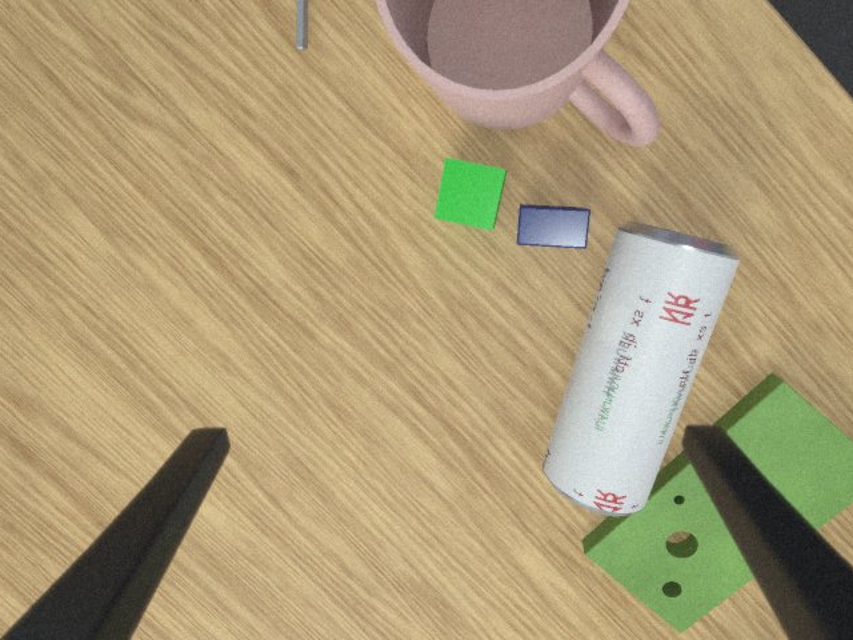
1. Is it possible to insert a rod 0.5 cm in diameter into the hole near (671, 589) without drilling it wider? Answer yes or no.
yes
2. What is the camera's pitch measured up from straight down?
17°
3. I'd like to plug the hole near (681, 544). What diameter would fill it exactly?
1.7 cm
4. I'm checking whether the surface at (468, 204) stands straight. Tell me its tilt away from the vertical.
90°
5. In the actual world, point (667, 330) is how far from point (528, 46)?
14.6 cm
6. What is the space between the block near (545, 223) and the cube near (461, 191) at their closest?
1.0 cm
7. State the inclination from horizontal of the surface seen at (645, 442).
20°
